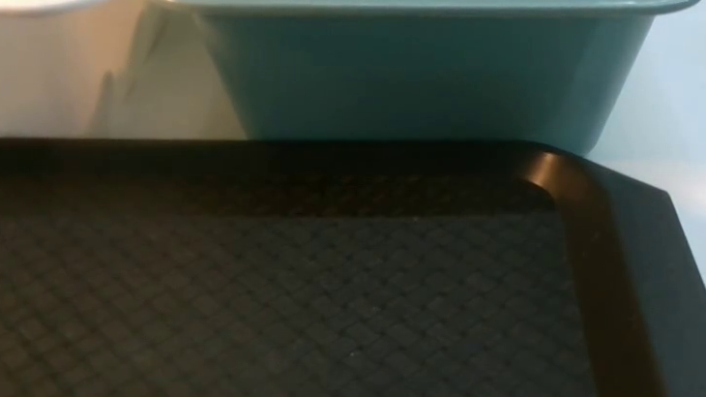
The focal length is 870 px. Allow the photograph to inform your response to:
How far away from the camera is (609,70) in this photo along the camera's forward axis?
36.5 cm

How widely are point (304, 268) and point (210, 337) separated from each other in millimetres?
46

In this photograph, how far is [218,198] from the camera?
1.217 feet

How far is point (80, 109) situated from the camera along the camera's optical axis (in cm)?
39.7

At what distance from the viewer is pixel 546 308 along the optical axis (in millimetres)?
308

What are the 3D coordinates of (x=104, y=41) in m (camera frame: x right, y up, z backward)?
(-0.104, 0.066, -0.388)

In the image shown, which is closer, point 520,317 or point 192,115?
point 520,317

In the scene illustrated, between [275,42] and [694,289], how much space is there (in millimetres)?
185

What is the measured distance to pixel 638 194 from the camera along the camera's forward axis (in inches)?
12.44

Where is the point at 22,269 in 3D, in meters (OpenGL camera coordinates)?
(-0.123, -0.027, -0.341)

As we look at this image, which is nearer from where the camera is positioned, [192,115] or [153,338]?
[153,338]

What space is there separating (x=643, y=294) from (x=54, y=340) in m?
0.199

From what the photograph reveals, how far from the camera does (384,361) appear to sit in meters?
0.293

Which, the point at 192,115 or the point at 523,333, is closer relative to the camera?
the point at 523,333

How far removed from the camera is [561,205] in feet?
1.155

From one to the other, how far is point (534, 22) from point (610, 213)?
83 mm

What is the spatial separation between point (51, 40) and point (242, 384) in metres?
0.167

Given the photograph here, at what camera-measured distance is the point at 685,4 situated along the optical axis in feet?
1.094

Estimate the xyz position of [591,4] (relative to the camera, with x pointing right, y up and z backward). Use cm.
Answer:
(9.0, 7.3, -32.9)

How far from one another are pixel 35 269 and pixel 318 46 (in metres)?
0.137

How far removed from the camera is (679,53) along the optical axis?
47.3 centimetres
